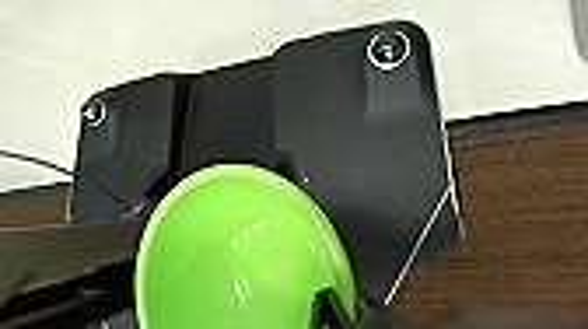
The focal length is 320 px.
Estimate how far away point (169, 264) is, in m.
0.169
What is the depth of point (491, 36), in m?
0.644
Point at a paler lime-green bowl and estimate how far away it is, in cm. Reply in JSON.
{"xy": [243, 253], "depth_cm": 18.5}
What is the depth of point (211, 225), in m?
0.180
